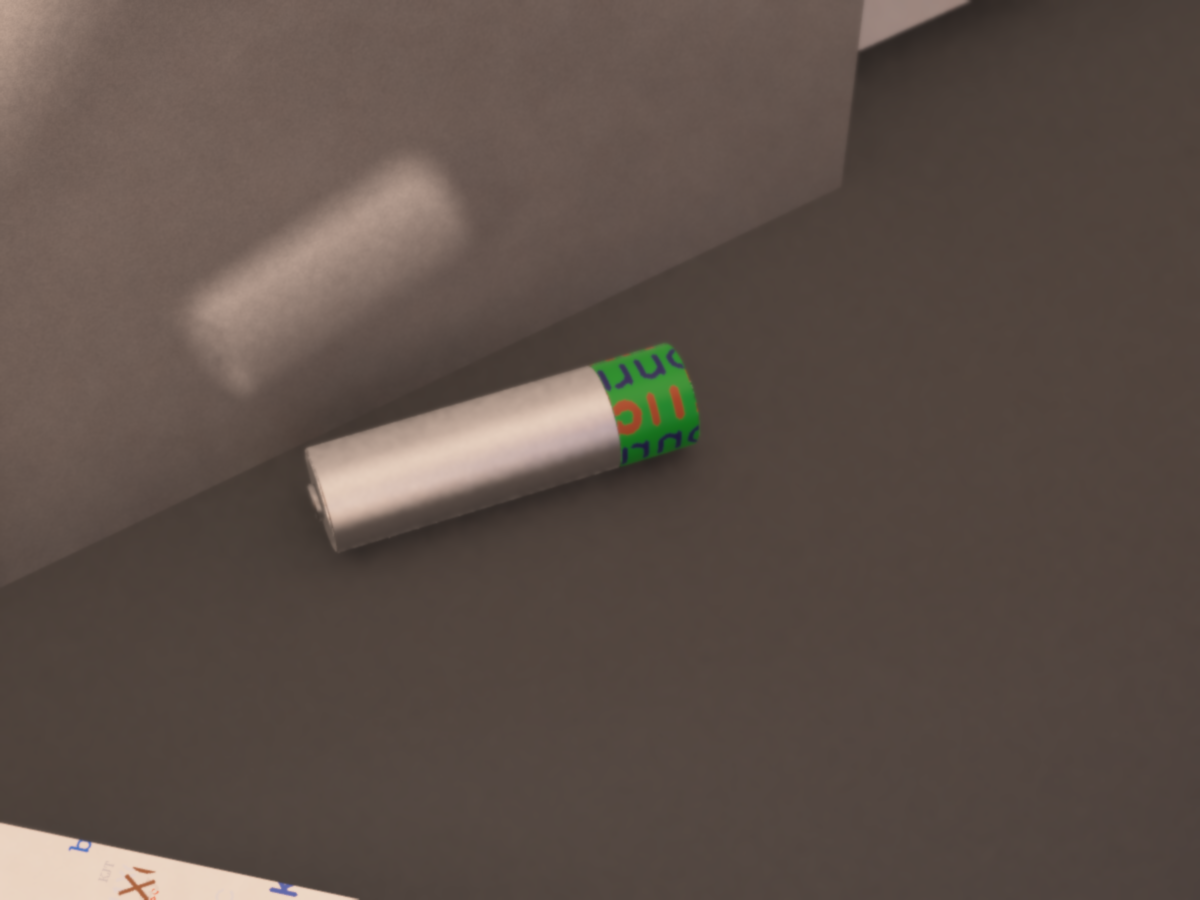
Ranking the surface at (142, 898) and the surface at (740, 451) by depth, the farther comes out as the surface at (740, 451).
From the viewpoint of this photo, the surface at (679, 783) is 30 cm away.
A string stretched from the battery located at (501, 446) to the surface at (740, 451) would measure 5 cm.
